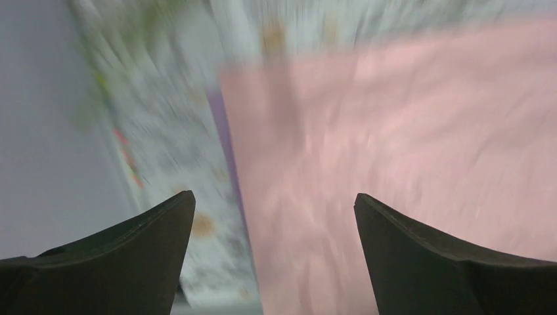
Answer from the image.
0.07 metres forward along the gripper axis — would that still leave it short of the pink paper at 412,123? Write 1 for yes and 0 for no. 1
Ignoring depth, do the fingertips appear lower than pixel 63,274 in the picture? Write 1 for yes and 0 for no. 0
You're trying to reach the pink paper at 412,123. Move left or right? right
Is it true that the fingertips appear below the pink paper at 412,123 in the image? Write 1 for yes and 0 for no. 1
